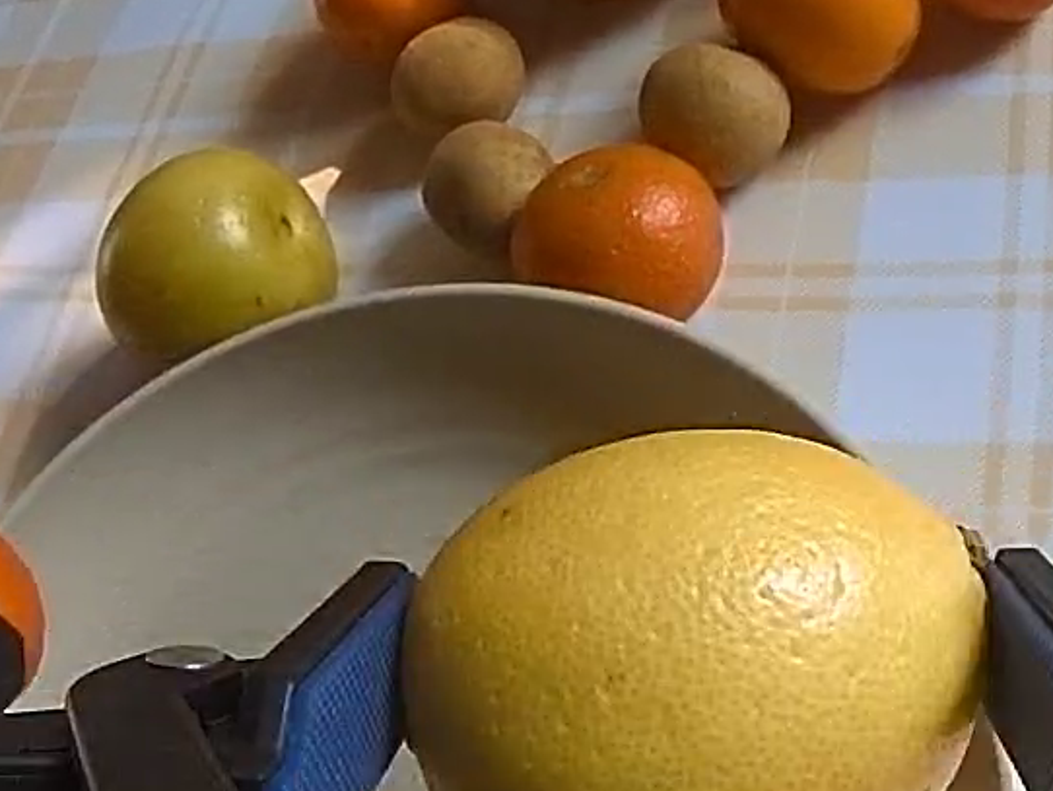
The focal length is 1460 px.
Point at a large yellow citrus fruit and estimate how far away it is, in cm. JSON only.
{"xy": [694, 685], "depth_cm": 11.4}
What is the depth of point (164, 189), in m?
0.263
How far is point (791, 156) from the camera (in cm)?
28.1
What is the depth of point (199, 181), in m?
0.263
